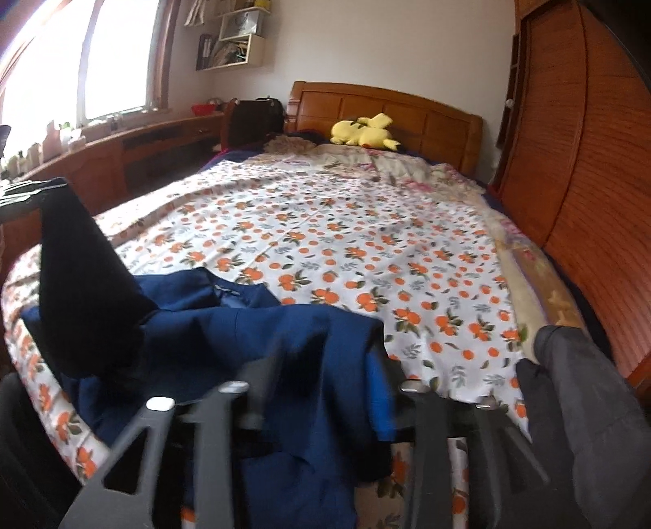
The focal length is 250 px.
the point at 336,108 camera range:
1.57 m
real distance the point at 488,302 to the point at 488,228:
0.37 m
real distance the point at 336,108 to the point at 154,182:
1.38 m
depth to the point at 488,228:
0.65 m
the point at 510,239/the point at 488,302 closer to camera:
the point at 488,302
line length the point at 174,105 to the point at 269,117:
0.91 m
